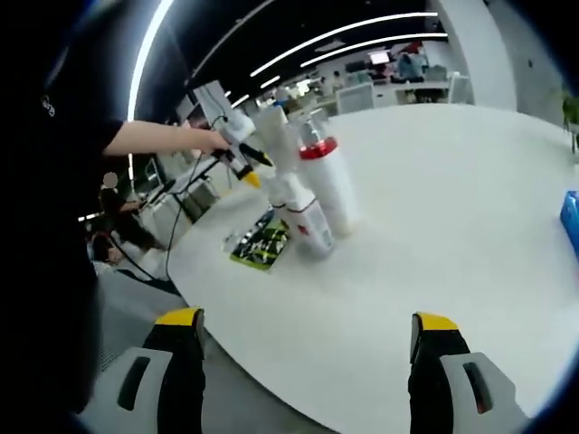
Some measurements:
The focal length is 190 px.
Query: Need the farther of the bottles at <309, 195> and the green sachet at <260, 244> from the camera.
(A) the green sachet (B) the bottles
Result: A
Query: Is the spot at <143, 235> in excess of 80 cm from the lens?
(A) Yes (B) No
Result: A
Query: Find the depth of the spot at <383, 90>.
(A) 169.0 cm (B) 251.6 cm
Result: A
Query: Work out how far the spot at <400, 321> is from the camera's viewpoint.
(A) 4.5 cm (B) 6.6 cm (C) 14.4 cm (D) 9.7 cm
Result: C
